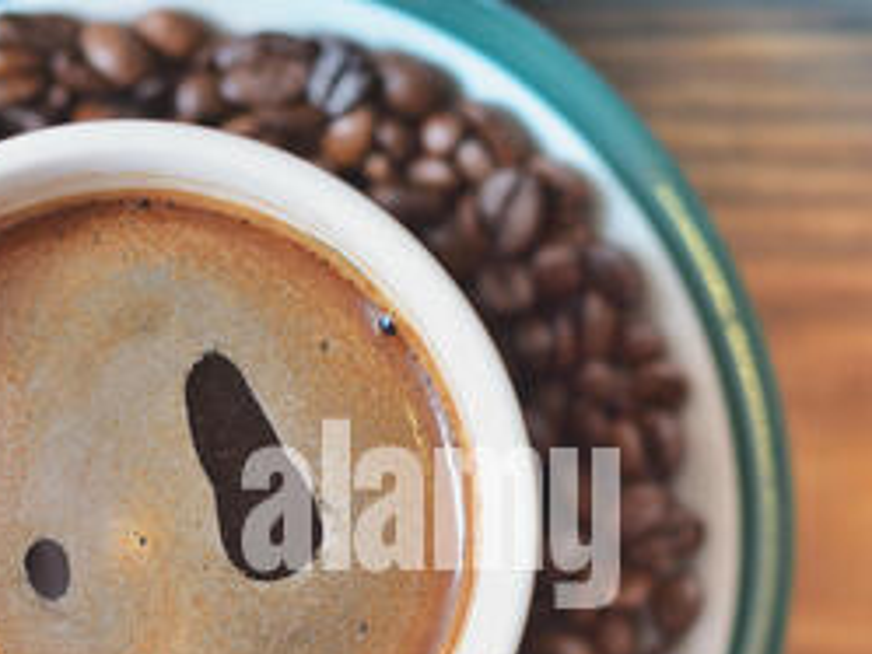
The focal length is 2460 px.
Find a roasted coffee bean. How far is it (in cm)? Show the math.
Location: (260, 47)
Edges: (211, 54), (313, 43)
Size in pixels = sqrt((313 - 211)^2 + (54 - 43)^2) = 103 px
True size ≈ 1.1 cm
Depth = focal length * true size / size in pixels = 2460 * 1.1 / 103 = 26.3 cm
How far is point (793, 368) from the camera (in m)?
0.295
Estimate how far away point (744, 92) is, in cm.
29.5
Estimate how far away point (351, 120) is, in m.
0.268
